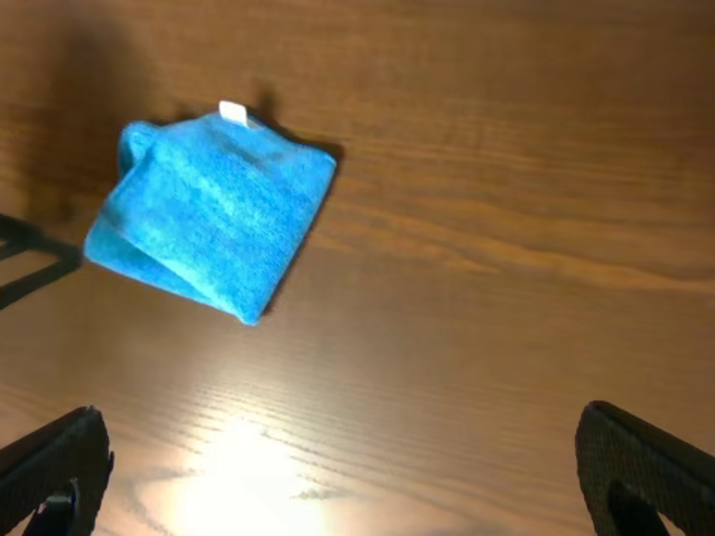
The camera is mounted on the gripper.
- the small white tag located at (233, 110) forward separation from the jaw tips along the tool axis (metres): 0.31
- distance from fingertips to the cloth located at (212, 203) (metres): 0.28
- the small white tag located at (233, 110) side-to-side offset relative to the gripper (metres; use signs: + is right): -0.08
- Aim at the small white tag located at (233, 110) image vertical direction: up
